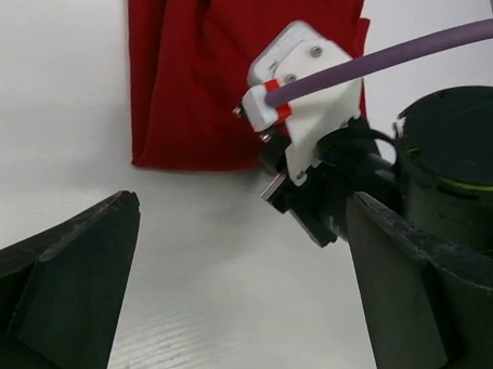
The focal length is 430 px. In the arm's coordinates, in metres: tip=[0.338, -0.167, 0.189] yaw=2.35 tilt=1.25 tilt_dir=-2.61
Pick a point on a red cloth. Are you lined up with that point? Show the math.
Red cloth: pixel (209, 1)
Going straight down, the gripper lands at: (101, 237)
Offset right in the picture ≈ 0.053 m
Offset up in the picture ≈ 0.182 m
Picture right, in the arm's axes = (cos(yaw), sin(yaw)) = (cos(2.35), sin(2.35)) = (-0.703, 0.711)
Picture up, in the arm's axes = (-sin(yaw), cos(yaw)) = (-0.711, -0.703)
Move = offset right × picture right + offset up × picture up = 0.053 × (-0.703, 0.711) + 0.182 × (-0.711, -0.703) = (-0.167, -0.090) m
Target = tip + move = (0.338, -0.167) + (-0.167, -0.090) = (0.171, -0.257) m
Distance to move = √((-0.167)² + (-0.090)²) = 0.190 m
Lined up (within 0.02 m)? 0.190 ≥ 0.02, so no
